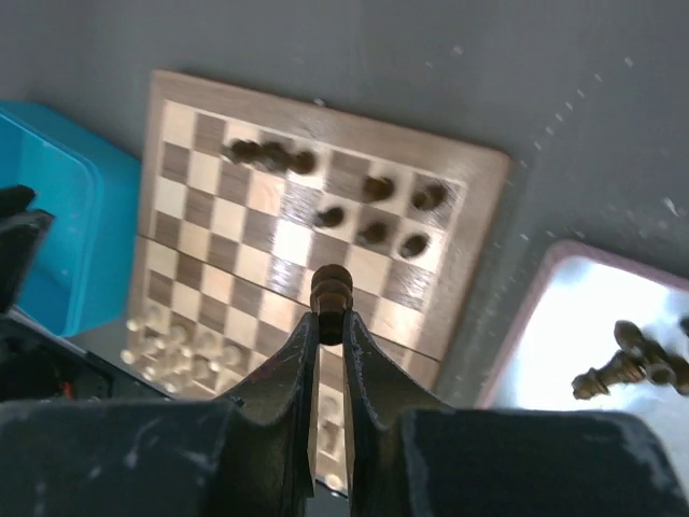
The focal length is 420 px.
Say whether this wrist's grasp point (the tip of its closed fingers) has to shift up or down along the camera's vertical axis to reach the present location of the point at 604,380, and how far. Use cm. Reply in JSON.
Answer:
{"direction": "down", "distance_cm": 5.5}

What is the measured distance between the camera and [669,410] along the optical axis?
0.263 meters

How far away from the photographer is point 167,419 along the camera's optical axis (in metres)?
0.034

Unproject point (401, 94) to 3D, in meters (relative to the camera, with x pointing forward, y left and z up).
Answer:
(0.292, -0.039, 0.117)

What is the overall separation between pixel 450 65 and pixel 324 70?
9.2cm

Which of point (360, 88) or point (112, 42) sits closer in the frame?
point (360, 88)

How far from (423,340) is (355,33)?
8.72 inches

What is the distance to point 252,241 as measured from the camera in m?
0.335

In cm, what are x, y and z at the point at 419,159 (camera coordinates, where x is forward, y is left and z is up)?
(27.2, -4.8, 6.6)

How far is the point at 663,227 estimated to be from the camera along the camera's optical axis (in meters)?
0.248

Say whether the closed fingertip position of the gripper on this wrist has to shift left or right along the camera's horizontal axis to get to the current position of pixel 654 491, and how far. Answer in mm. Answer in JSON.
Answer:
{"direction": "right", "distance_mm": 27}

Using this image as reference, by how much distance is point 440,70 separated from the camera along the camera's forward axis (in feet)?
0.917

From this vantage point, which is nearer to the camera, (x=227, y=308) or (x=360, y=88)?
(x=360, y=88)

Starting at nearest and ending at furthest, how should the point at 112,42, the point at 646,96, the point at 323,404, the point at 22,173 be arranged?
the point at 323,404
the point at 646,96
the point at 112,42
the point at 22,173

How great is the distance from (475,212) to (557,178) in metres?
0.057

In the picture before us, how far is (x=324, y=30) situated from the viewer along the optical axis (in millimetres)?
305

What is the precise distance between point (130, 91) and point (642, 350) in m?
0.450

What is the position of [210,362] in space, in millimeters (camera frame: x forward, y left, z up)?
(379, 121, -90)

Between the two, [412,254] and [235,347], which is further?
[235,347]

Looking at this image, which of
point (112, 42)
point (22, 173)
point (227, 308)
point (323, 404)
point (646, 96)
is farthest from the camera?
point (22, 173)

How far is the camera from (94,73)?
0.401 m

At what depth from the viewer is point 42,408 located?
0.034 meters

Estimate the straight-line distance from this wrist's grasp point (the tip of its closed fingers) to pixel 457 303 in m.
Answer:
0.153

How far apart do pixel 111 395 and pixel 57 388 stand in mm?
70

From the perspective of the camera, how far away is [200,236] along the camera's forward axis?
0.355 metres

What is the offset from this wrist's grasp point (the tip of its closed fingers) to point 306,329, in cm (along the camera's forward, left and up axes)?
(-2.7, 0.7, 0.1)

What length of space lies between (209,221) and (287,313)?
101 millimetres
